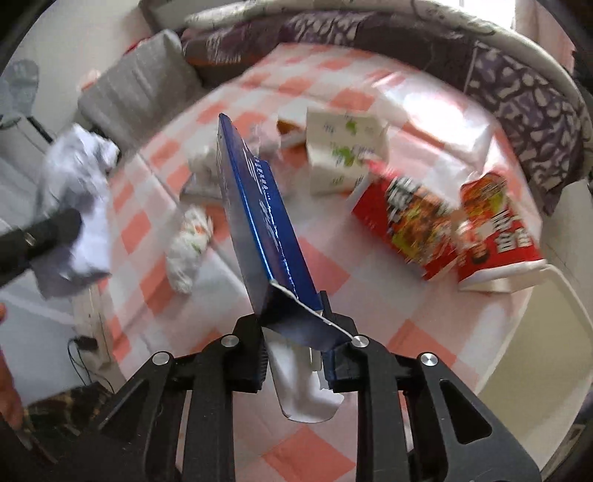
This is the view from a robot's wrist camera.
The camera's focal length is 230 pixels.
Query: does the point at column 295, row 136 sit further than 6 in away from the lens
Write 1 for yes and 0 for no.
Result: 1
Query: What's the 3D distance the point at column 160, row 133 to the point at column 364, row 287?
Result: 19.2 in
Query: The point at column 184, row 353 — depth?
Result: 7.1 in
